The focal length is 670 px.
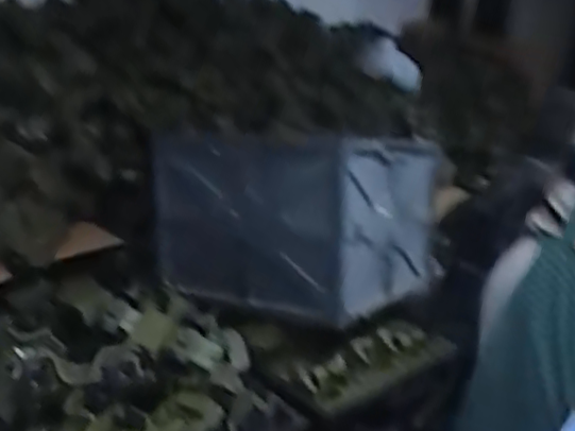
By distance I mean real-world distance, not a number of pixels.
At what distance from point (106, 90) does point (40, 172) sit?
0.384 m

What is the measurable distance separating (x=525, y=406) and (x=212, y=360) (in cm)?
55.4

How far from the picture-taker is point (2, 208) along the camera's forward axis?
128.6cm

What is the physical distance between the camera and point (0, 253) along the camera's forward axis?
1.250m

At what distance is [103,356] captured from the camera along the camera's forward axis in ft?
3.102

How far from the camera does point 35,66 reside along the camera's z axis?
1.607m

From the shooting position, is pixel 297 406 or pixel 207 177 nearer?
pixel 297 406

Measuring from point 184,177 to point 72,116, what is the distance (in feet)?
1.391

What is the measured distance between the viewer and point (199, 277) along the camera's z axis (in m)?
1.333

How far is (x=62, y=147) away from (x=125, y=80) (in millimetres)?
289

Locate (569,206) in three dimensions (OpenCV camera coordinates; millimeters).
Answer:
(443, -14, 1047)

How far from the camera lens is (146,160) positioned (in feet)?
5.268

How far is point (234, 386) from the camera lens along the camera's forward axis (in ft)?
3.310

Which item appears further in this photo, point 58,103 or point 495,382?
point 58,103

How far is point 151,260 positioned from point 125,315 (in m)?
0.448

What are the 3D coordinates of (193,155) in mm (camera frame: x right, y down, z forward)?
(-181, -116, 1295)

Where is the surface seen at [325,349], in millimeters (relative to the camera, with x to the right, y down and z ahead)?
(70, 246, 1223)

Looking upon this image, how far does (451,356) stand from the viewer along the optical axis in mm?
1291

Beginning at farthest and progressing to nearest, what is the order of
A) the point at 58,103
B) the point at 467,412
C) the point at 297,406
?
the point at 58,103, the point at 467,412, the point at 297,406

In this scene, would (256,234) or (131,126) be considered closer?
(256,234)

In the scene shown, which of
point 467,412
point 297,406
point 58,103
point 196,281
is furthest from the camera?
point 58,103

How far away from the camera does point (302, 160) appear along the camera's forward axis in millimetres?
1213

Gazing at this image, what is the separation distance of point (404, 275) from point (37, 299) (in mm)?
700
